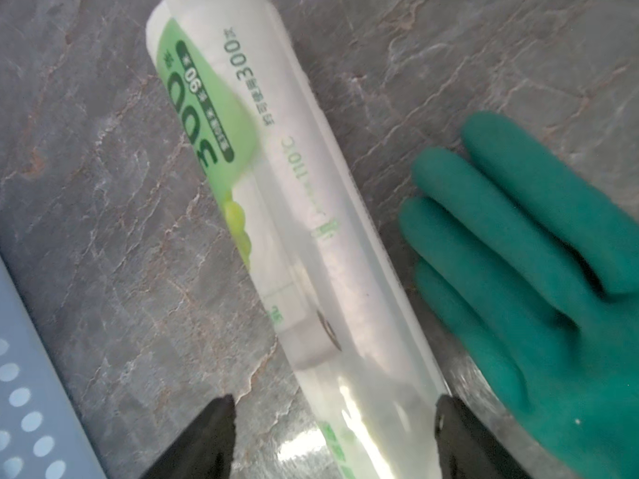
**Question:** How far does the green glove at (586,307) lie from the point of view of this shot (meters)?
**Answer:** 0.093 m

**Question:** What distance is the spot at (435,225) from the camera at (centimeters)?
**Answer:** 10.9 cm

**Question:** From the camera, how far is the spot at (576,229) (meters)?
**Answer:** 0.091 m

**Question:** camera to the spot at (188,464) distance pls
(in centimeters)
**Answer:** 6.9 cm

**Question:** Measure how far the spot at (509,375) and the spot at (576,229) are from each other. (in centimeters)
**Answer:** 5.2 cm

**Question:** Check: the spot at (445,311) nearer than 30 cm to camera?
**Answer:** yes

